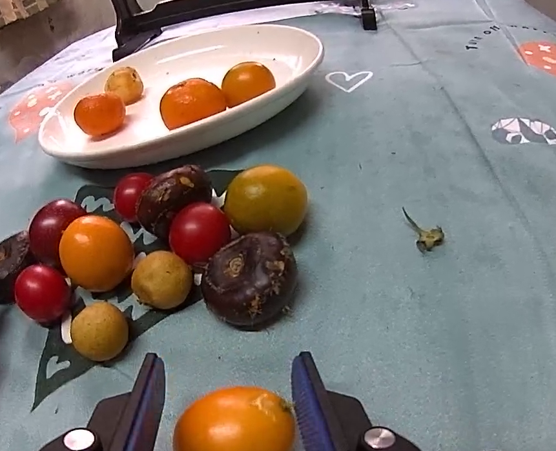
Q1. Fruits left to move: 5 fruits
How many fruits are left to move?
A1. There are 5 fruits left to move.

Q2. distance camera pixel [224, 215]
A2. 18.9 cm.

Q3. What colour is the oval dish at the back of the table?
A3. White

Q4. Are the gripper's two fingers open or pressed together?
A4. Open, held apart

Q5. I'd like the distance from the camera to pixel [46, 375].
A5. 15.4 cm.

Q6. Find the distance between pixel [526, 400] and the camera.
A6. 11.6 cm.

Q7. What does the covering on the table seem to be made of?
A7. It seems to be made of printed fabric.

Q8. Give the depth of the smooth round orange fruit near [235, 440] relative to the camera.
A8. 10.0 cm.

